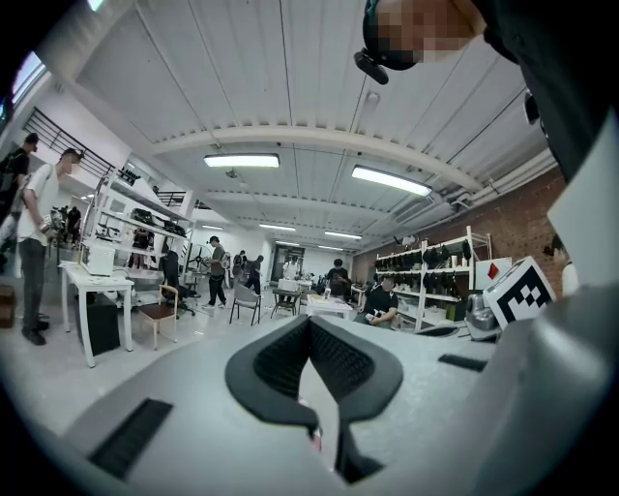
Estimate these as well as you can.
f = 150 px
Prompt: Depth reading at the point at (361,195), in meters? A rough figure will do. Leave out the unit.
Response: 3.0

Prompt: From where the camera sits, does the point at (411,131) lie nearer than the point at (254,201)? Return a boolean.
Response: True

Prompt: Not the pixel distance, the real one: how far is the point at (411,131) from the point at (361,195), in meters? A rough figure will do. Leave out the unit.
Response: 1.7

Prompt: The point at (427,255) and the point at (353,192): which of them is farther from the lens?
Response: point at (353,192)

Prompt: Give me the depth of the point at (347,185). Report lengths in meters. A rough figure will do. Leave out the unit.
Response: 2.7

